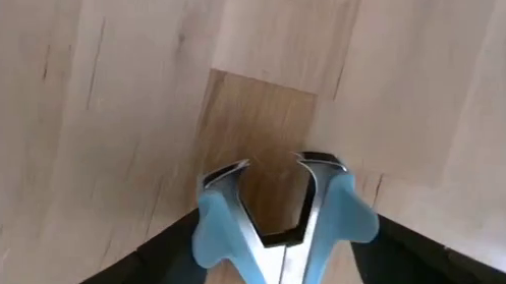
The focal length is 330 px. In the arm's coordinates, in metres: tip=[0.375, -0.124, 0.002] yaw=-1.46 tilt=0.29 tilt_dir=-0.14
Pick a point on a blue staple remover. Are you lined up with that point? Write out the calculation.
Blue staple remover: pixel (281, 238)
Going straight down, the gripper lands at: (285, 219)
Offset right in the image: about -0.002 m
Offset up in the image: about -0.006 m
Image right, in the arm's axes = (cos(yaw), sin(yaw)) = (cos(-1.46), sin(-1.46)) = (0.111, -0.994)
Image up, in the arm's axes = (-sin(yaw), cos(yaw)) = (0.994, 0.111)
Move = offset right * image right + offset up * image up = -0.002 * (0.111, -0.994) + (-0.006) * (0.994, 0.111) = (-0.006, 0.001) m
New position = tip + move = (0.375, -0.124) + (-0.006, 0.001) = (0.369, -0.123) m
Length of the move = sqrt((-0.006)^2 + 0.001^2) = 0.006 m
Lined up (within 0.02 m)? 0.006 < 0.02, so yes
